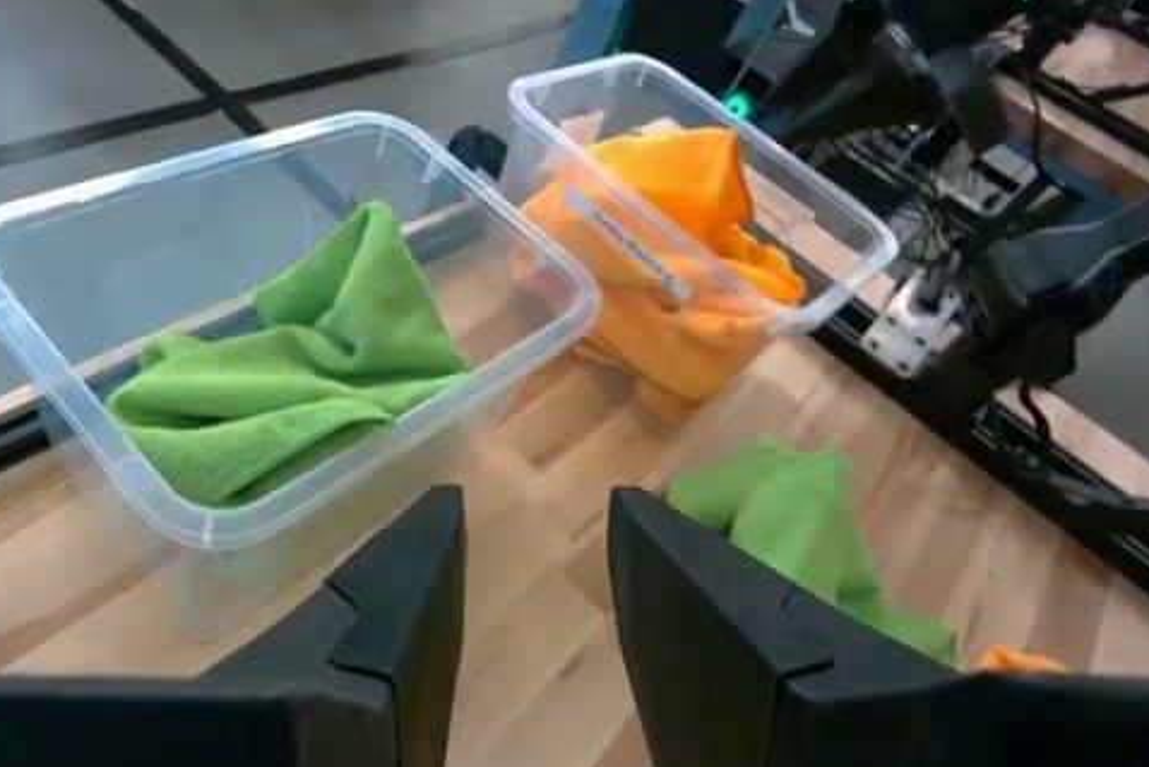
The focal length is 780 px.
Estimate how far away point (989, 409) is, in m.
0.668
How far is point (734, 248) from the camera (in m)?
0.528
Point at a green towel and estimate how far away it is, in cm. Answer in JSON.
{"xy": [268, 393], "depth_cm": 35.0}
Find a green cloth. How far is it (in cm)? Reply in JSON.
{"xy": [770, 496], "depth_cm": 44.3}
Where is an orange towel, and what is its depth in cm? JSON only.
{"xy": [679, 333], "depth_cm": 51.5}
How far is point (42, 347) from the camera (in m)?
0.285
